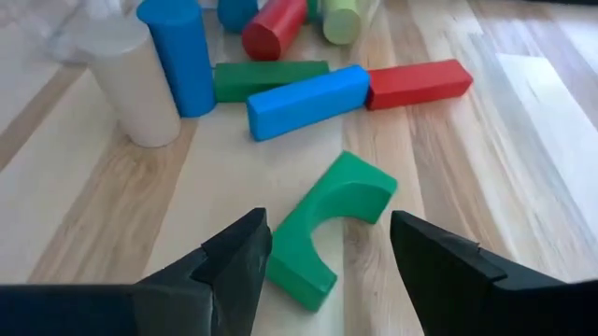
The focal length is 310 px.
The arm brings its fingertips to the blue cylinder @ (171, 17) by translating the gripper 2.9 inches to the left, 2.9 inches up and 2.5 inches forward.
Along where the gripper points, the separation between its tips and the blue bar @ (287, 107) is 2.9 inches.
The end effector points straight at the blue bar @ (287, 107) after shifting 0.8 inches to the left and 1.1 inches up.
The side of the gripper that the red bar @ (426, 82) is on is the right.
The sideways correction needed to align the end effector with the tan cylinder @ (115, 37) is 3.7 inches to the left.
In the gripper's camera frame, the direction toward the tan cylinder @ (115, 37) is up.
Only counting the approach direction, the tan cylinder @ (115, 37) is forward of the fingertip plane by 1.9 inches.
